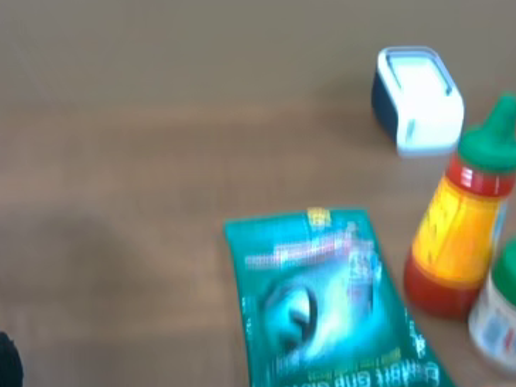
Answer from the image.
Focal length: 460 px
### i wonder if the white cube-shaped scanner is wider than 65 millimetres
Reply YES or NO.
YES.

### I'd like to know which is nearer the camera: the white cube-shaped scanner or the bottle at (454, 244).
The bottle.

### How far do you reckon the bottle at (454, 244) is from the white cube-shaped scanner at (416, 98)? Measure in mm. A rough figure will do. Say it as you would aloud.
Two hundred seventy-eight millimetres.

